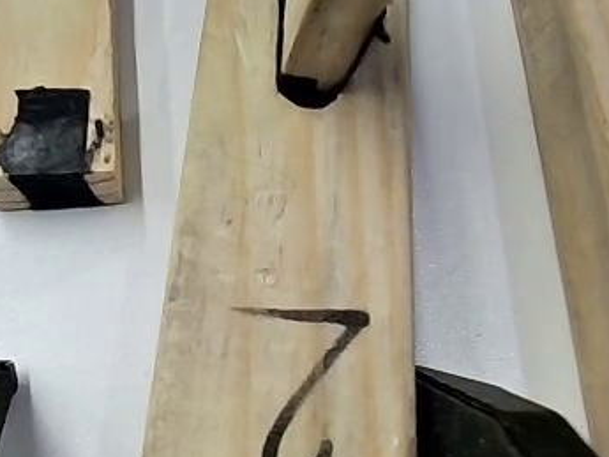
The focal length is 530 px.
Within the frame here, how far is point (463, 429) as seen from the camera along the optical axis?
76mm

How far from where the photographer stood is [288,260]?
93 mm

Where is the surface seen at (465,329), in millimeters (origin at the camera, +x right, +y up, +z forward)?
(33, -21, 115)

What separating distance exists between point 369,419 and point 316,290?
0.90 inches

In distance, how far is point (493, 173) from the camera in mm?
134

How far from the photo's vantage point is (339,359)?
0.086m

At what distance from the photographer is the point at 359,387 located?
0.276 feet

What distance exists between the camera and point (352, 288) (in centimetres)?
9.2

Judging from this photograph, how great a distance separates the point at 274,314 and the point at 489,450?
1.45 inches

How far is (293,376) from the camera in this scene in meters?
0.083

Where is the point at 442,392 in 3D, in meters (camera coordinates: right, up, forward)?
(0.019, -0.023, 0.075)

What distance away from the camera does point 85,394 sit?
9.5 cm

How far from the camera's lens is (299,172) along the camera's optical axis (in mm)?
100

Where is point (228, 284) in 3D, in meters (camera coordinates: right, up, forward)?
(-0.013, -0.009, 0.089)
